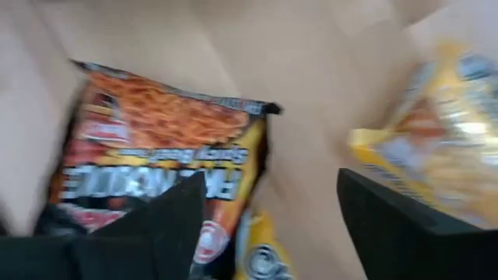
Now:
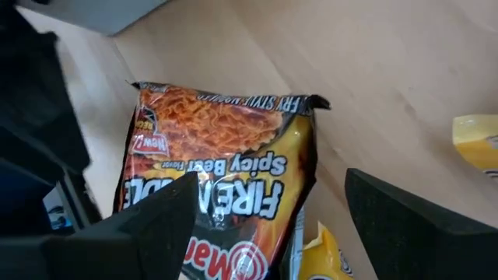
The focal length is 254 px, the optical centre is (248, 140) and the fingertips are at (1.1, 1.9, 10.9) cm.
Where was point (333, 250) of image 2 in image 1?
[272, 224]
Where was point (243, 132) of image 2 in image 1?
[213, 127]
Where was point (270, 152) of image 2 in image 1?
[234, 145]
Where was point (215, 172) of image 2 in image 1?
[180, 160]
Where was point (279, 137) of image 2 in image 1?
[245, 133]
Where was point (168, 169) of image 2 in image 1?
[127, 156]
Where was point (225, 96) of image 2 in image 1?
[193, 93]
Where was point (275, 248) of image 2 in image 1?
[233, 224]
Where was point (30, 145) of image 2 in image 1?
out of view
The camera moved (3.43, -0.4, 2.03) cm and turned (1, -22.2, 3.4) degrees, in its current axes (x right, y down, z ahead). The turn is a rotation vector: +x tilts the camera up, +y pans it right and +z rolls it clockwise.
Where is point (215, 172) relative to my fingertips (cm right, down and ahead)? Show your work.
Match in image 1: (180, 160)
Lens distortion: small
Corrected for the turn = (180, 160) rotated by (-1, 22.2, -3.4) degrees = (281, 165)
Parallax in x = 281 - 215 = 66 px
Pixels from centre = 281 - 248 = 33 px
Depth = (focal length * move right - pixels from centre * move ahead) / parallax = (254 * 3.43 - 33 * 2.03) / 66 = (871.22 - 66.99) / 66 = 804.23 / 66 = 12.2 cm
Right of the camera = (x - centre x) * depth / focal length = (215 - 248) * 12.2 / 254 = -1.6 cm
Down from the camera = (y - centre y) * depth / focal length = (172 - 140) * 12.2 / 254 = 1.5 cm
From the fingertips = (right, down, depth) - fingertips = (-1.6, 1.5, 12.2) - (1.1, 1.9, 10.9) = (-2.7, -0.4, 1.3) cm
Between the fingers? maybe
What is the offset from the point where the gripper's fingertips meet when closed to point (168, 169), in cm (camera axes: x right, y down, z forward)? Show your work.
Match in image 1: (127, 156)
Lens distortion: small
Corrected for the turn = (127, 156) rotated by (-1, 22.2, -3.4) degrees = (234, 162)
Parallax in x = 234 - 168 = 66 px
Pixels from centre = 234 - 248 = -14 px
Depth = (focal length * move right - pixels from centre * move ahead) / parallax = (254 * 3.43 - (-14) * 2.03) / 66 = (871.22 - (-28.42)) / 66 = 899.64 / 66 = 13.6 cm
Right of the camera = (x - centre x) * depth / focal length = (168 - 248) * 13.6 / 254 = -4.3 cm
Down from the camera = (y - centre y) * depth / focal length = (169 - 140) * 13.6 / 254 = 1.6 cm
From the fingertips = (right, down, depth) - fingertips = (-4.3, 1.6, 13.6) - (1.1, 1.9, 10.9) = (-5.4, -0.3, 2.7) cm
Between the fingers? no
